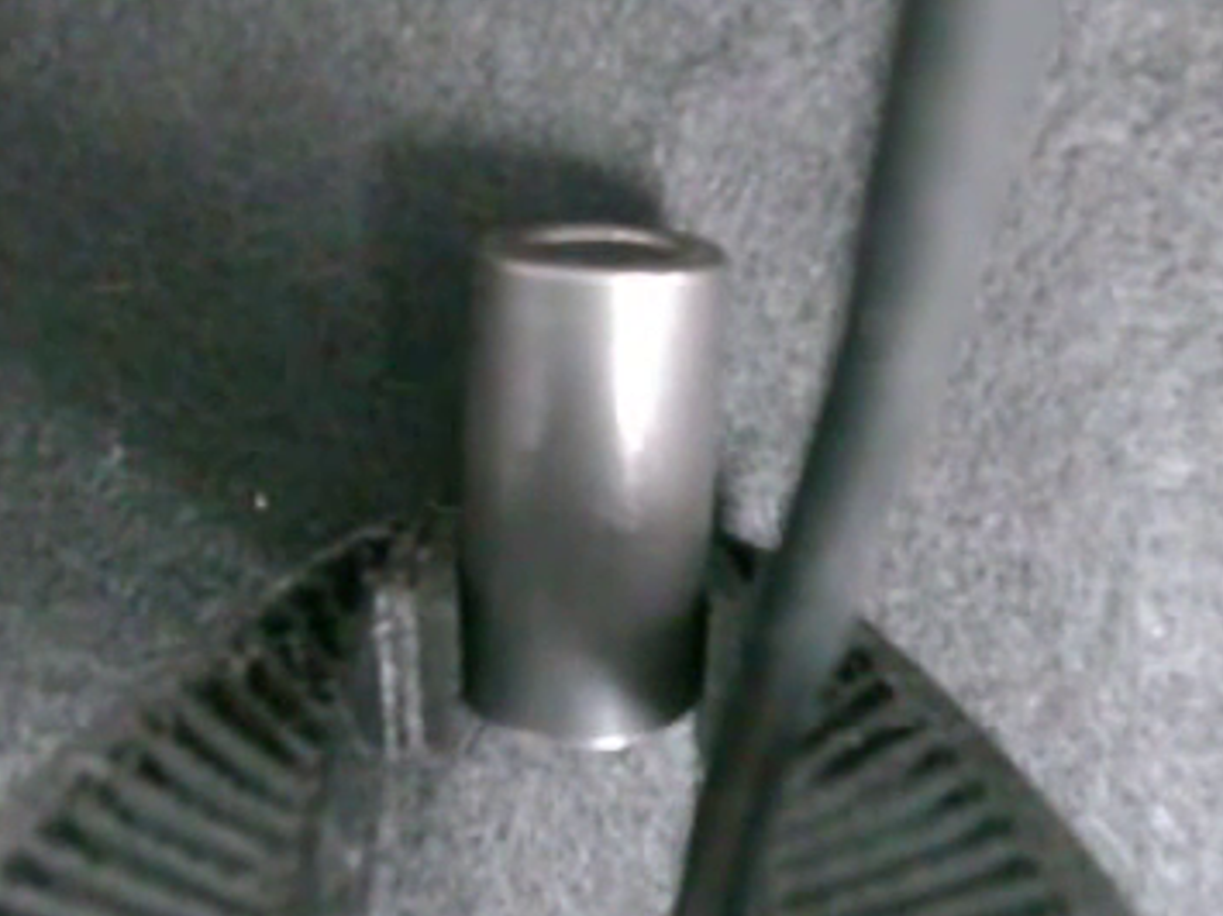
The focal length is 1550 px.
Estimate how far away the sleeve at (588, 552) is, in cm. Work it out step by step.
Physical size ≈ 4.4 cm
Edge pixels: (584, 741), (597, 225)
Size in the image = √((597 − 584)² + (741 − 225)²) = 516 px
Distance from the camera = focal length × physical size ÷ size in the image = 1550 × 4.4 ÷ 516 = 13.2 cm
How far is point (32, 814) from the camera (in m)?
0.093
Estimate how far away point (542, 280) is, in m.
0.123
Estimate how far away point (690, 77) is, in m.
0.167
